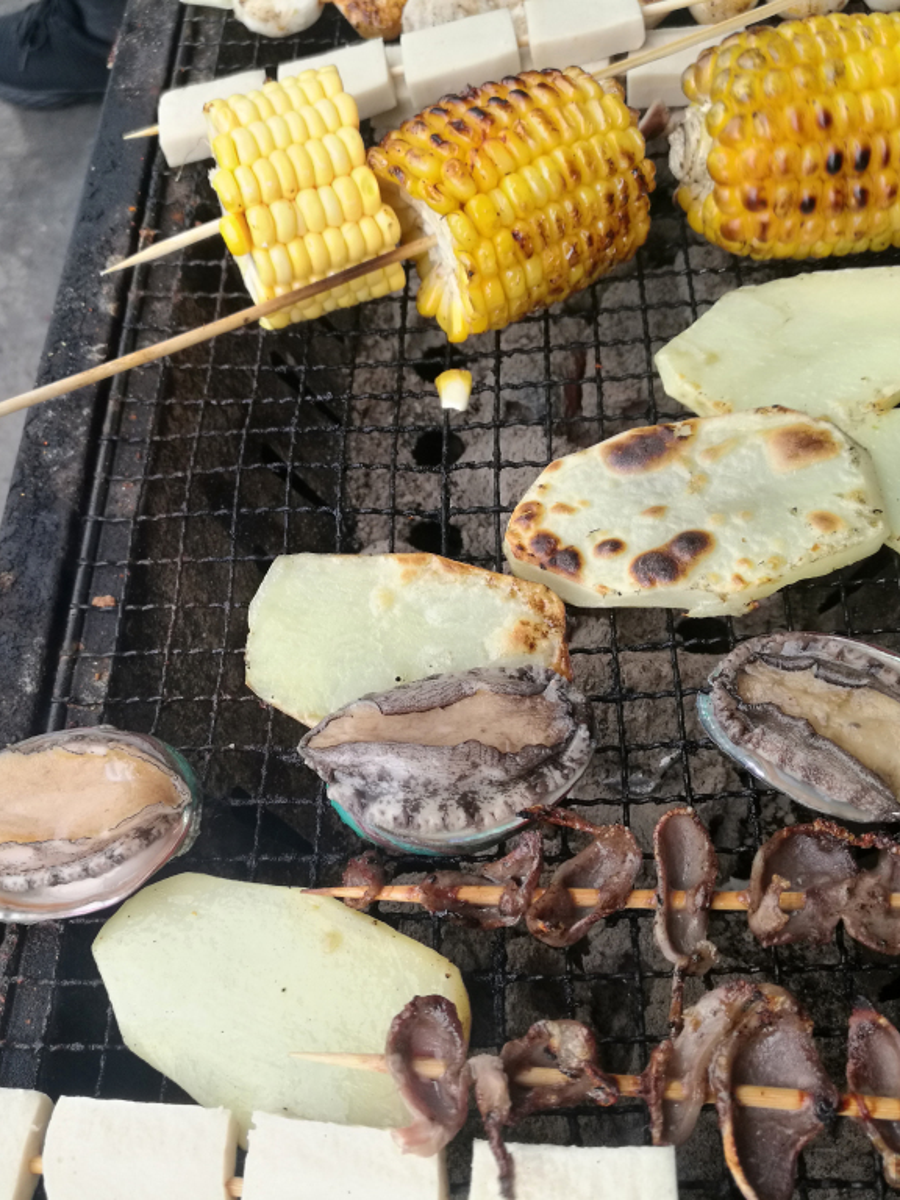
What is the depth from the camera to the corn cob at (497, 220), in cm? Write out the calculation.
Edges: (383, 193), (630, 110)
True span across the line of sight ≈ 6.2 cm
Span in the image = √((630 - 383)² + (193 - 110)²) = 261 px
Focal length ≈ 1250 px
Depth = focal length · true span / span in the image = 1250 · 6.2 / 261 = 29.7 cm
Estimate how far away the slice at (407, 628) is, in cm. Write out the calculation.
Edges: (246, 646), (565, 614)
True span across the line of sight ≈ 6.6 cm
Span in the image = √((565 - 246)² + (646 - 614)²) = 321 px
Depth = focal length · true span / span in the image = 1250 · 6.6 / 321 = 25.7 cm
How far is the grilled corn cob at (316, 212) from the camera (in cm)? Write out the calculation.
Edges: (265, 83), (340, 307)
True span across the line of sight ≈ 5.7 cm
Span in the image = √((340 - 265)² + (307 - 83)²) = 236 px
Depth = focal length · true span / span in the image = 1250 · 5.7 / 236 = 30.2 cm
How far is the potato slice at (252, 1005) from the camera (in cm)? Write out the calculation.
Edges: (91, 948), (406, 1107)
True span across the line of sight ≈ 6.2 cm
Span in the image = √((406 - 91)² + (1107 - 948)²) = 353 px
Depth = focal length · true span / span in the image = 1250 · 6.2 / 353 = 22.0 cm
